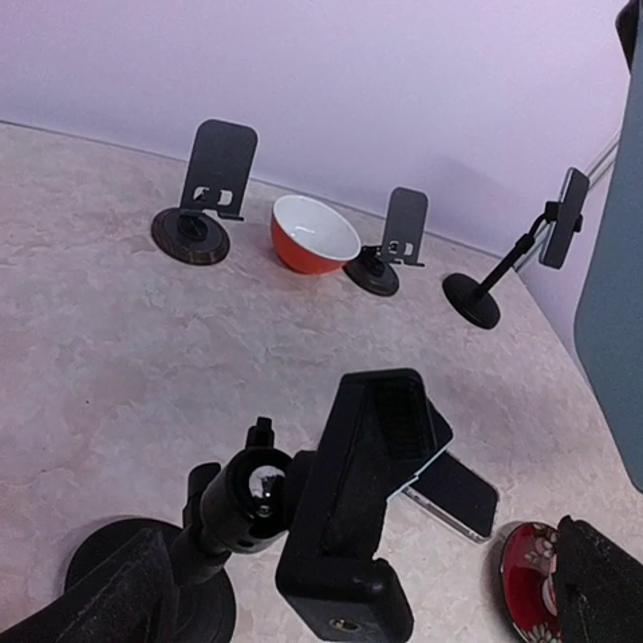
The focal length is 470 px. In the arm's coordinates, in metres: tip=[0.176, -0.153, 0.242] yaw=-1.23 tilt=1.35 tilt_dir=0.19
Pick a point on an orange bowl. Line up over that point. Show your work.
Orange bowl: at (300, 251)
Going straight down, the gripper lands at: (363, 556)
Error right in the picture ≈ 0.047 m, after correcting for the viewing angle (in raw pixels, the point is left of the landing spot)
Error up in the picture ≈ 0.406 m
Picture right, in the arm's axes = (cos(yaw), sin(yaw)) = (cos(-1.23), sin(-1.23)) = (0.334, -0.942)
Picture up, in the arm's axes = (-sin(yaw), cos(yaw)) = (0.942, 0.334)
Move = error right × picture right + error up × picture up = 0.047 × (0.334, -0.942) + 0.406 × (0.942, 0.334) = (0.398, 0.091) m
New position = tip + move = (0.176, -0.153) + (0.398, 0.091) = (0.574, -0.062) m
Distance to move = √(0.398² + 0.091²) = 0.408 m
Lined up before moving (within 0.02 m)? 0.408 ≥ 0.02, so no
